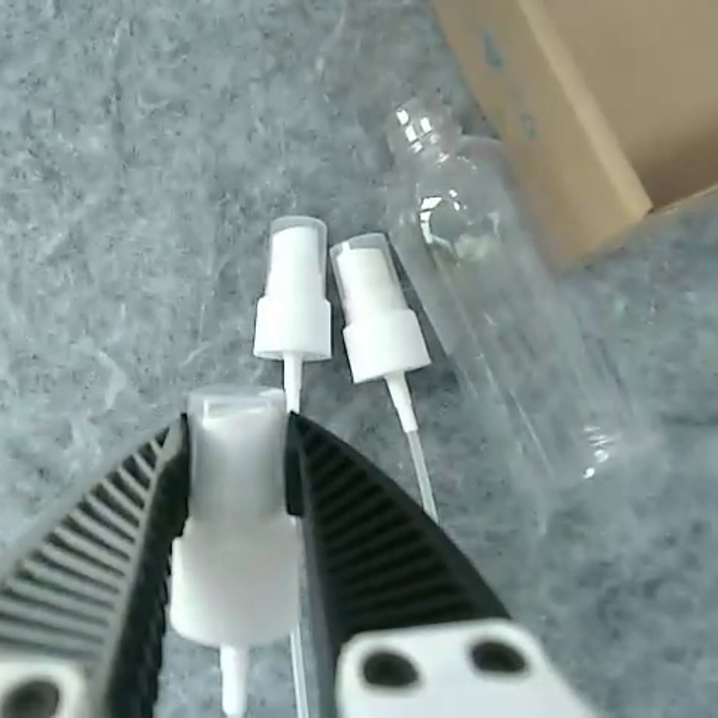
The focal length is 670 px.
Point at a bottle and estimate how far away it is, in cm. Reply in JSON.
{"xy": [551, 397], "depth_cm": 21.2}
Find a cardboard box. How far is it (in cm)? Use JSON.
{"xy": [617, 103], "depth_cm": 22.7}
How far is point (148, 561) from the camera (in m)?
0.099
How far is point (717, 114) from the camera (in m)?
0.221
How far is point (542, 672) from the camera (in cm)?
7.5
